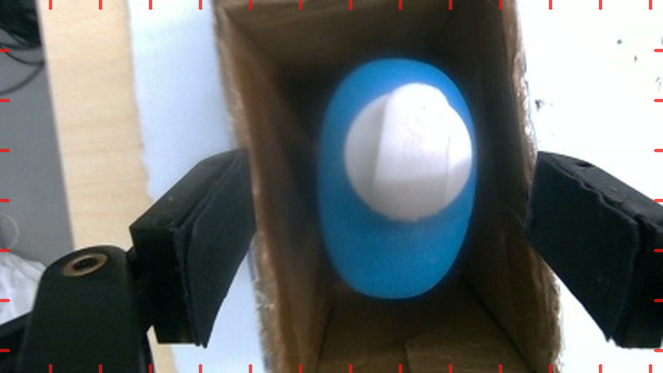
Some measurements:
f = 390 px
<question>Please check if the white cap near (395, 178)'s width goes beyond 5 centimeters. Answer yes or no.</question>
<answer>No.</answer>
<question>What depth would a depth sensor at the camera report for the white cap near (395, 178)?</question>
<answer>9.4 centimeters.</answer>
